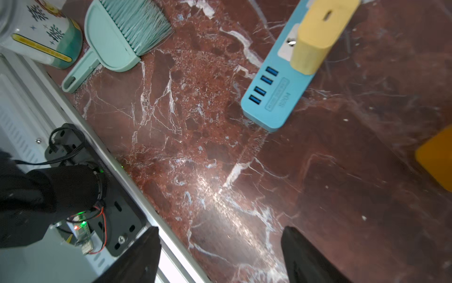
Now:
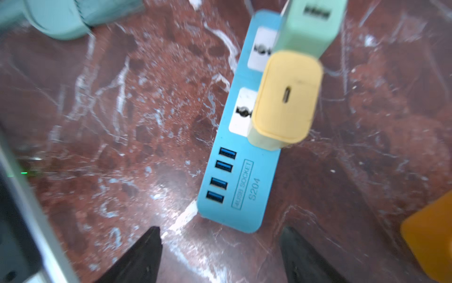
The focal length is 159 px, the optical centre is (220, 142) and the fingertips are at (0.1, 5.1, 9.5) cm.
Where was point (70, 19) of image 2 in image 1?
[127, 55]
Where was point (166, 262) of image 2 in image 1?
[225, 209]
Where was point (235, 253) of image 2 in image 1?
[273, 195]
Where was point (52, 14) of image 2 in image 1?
[115, 55]
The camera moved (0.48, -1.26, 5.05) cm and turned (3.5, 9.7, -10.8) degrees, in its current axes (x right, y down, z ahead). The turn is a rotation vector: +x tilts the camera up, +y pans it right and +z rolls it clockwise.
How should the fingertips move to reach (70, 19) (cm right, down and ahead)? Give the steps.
Match in image 1: (127, 55)
Lens distortion: small
Corrected for the turn = (127, 55) rotated by (-3.5, -9.7, 10.8) degrees = (111, 39)
Parallax in x = 111 - 70 = 41 px
Pixels from centre = 111 - 220 = -109 px
Depth = (focal length · move right - pixels from centre · move ahead) / parallax = (159 · 0.48 - (-109) · 5.05) / 41 = (76.32 - (-550.45)) / 41 = 626.77 / 41 = 15.3 cm
Right of the camera ≈ -14.5 cm
Down from the camera ≈ -11.0 cm
Offset = (right, down, depth) - fingertips = (-14.5, -11.0, 15.3) - (0.1, 5.1, 9.5) = (-14.6, -16.1, 5.8) cm
Is that point where the fingertips would close? no
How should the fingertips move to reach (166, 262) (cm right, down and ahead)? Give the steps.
Match in image 1: (225, 209)
Lens distortion: small
Corrected for the turn = (225, 209) rotated by (-3.5, -9.7, 10.8) degrees = (184, 219)
Parallax in y = 219 - 262 = -43 px
Pixels from centre = 219 - 142 = 77 px
Depth = (focal length · move down - pixels from centre · move ahead) / parallax = (159 · (-1.26) - 77 · 5.05) / (-43) = (-200.34 - 388.85) / (-43) = -589.19 / (-43) = 13.7 cm
Right of the camera ≈ -4.7 cm
Down from the camera ≈ 9.6 cm
Offset = (right, down, depth) - fingertips = (-4.7, 9.6, 13.7) - (0.1, 5.1, 9.5) = (-4.8, 4.5, 4.2) cm
Is that point where the fingertips would close? no
